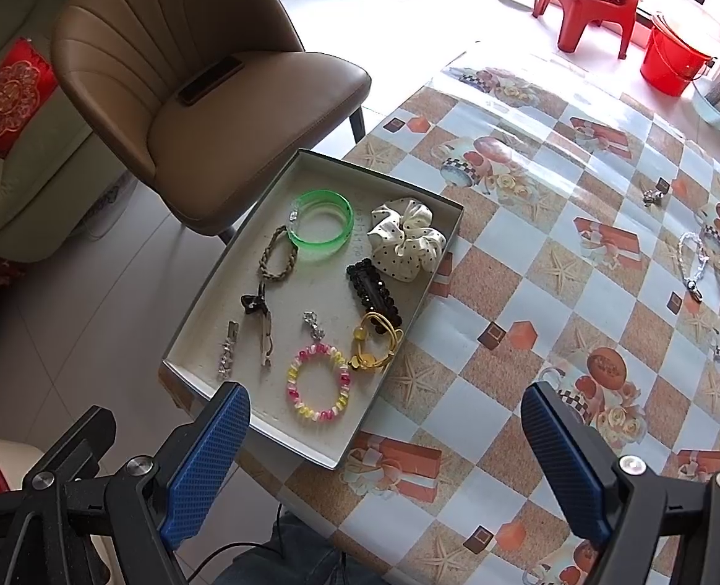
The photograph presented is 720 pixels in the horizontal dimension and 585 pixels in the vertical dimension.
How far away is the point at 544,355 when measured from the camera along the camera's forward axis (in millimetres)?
349

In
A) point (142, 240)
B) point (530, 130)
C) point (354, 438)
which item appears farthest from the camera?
point (142, 240)

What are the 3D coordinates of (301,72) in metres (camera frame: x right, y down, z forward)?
(-0.132, -0.473, 0.716)

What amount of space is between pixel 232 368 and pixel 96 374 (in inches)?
38.77

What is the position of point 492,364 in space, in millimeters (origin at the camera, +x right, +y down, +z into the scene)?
(129, 71, 354)

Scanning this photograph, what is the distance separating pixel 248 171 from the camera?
2.077 ft

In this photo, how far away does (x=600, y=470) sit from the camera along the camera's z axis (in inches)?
2.77

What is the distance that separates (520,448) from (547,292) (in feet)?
0.543

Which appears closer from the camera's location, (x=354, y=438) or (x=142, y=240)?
(x=354, y=438)

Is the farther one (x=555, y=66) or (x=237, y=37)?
(x=237, y=37)

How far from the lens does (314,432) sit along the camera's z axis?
1.140ft

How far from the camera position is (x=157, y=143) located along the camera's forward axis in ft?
2.311

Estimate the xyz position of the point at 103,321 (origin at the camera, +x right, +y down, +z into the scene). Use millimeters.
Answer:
(-862, 101, 1066)

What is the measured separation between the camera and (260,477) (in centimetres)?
34.1

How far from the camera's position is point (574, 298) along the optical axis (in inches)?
14.37

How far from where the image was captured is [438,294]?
38.6cm

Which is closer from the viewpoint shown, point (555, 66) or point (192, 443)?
point (192, 443)

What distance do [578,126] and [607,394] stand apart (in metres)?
0.369

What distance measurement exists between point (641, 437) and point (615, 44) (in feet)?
6.459

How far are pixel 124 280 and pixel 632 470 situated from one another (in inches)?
53.27

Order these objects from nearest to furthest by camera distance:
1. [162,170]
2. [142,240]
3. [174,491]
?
[174,491]
[162,170]
[142,240]

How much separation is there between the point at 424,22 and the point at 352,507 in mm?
1840

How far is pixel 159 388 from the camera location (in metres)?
0.970
